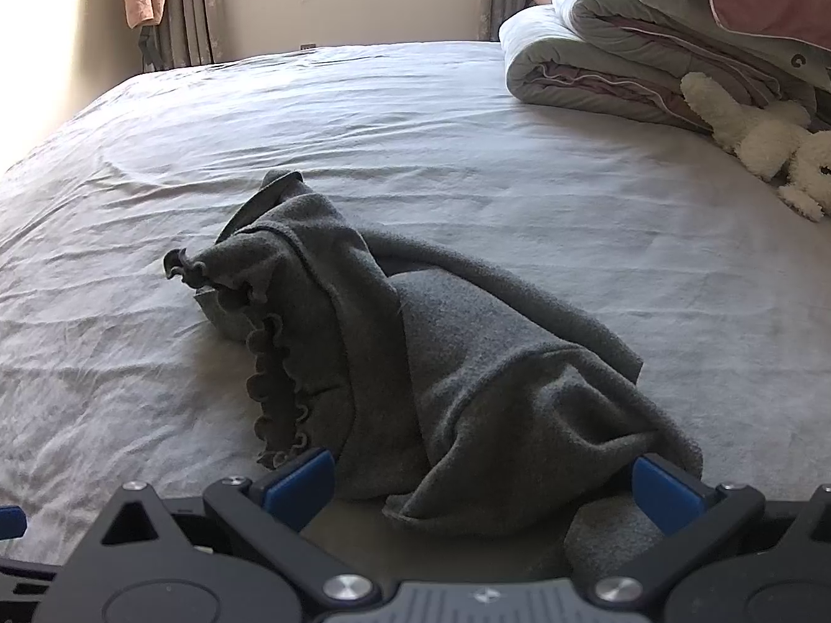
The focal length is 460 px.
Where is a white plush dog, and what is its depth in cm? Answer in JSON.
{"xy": [826, 164], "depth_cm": 44.2}
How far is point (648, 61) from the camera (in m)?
0.609
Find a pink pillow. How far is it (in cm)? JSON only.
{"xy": [802, 8], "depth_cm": 39.9}
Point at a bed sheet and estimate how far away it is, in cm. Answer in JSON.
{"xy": [753, 313], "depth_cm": 32.7}
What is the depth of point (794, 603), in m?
0.046
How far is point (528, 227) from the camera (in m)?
0.397
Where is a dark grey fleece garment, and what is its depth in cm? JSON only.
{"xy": [456, 392], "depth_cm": 19.5}
